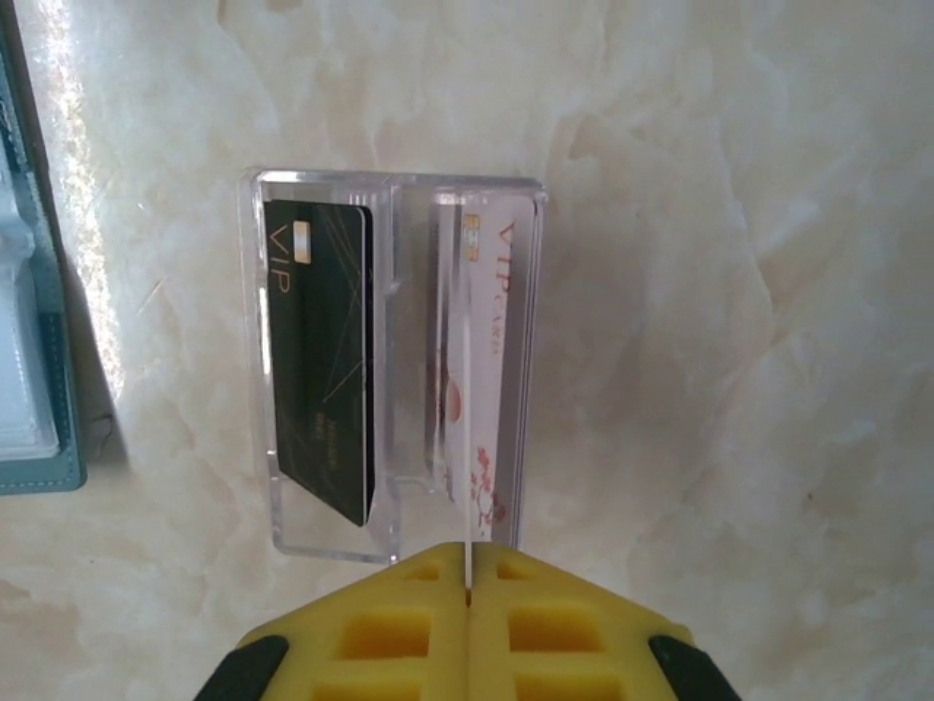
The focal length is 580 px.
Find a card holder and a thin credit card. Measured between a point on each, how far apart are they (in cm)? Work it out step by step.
Card holder: at (365, 263), depth ≈ 13.9 cm
Thin credit card: at (318, 244), depth ≈ 15.1 cm
Offset across the image ≈ 1.6 cm
Depth offset = 15.1 - 13.9 = 1.2 cm
Distance = sqrt(offset across the image^2 + depth offset^2) = sqrt(1.6^2 + 1.2^2) = 2.0 cm
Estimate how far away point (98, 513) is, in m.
0.204
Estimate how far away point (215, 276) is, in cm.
18.4
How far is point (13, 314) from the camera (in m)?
0.168
